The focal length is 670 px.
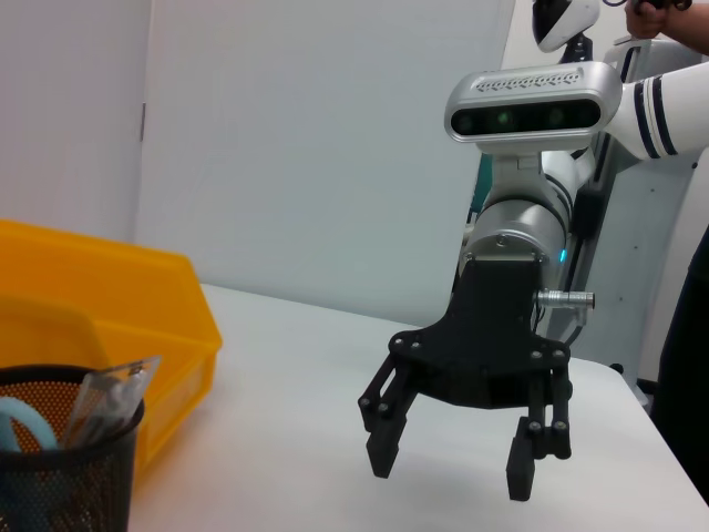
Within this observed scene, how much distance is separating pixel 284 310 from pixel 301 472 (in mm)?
327

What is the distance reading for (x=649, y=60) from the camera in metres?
1.860

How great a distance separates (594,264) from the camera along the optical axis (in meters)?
1.987

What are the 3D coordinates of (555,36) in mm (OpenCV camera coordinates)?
(591, -659, 1928)

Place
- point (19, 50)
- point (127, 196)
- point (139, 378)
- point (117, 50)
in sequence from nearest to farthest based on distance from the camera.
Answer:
point (139, 378) < point (19, 50) < point (117, 50) < point (127, 196)

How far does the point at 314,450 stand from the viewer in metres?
0.486

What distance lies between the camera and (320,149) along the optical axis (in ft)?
2.556

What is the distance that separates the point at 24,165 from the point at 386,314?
1.406 ft

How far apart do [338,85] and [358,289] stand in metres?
0.240

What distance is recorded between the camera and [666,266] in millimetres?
2174

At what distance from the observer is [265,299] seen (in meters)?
0.797

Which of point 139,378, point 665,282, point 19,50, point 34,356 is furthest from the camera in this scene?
point 665,282

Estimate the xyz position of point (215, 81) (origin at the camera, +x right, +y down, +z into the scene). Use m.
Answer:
(-0.149, -0.212, 0.769)

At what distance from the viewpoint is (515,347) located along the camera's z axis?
1.155 ft

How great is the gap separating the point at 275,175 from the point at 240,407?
13.39 inches

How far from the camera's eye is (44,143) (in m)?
0.607

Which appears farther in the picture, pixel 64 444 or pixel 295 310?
pixel 295 310

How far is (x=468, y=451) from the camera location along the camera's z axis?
52.0cm

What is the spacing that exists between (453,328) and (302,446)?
175 mm

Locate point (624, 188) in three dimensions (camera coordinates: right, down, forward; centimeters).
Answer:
(78.6, -22.5, 192.6)

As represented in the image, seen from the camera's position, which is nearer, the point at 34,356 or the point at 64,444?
the point at 64,444

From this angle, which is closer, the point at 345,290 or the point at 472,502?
the point at 472,502

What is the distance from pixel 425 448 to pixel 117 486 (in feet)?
0.917
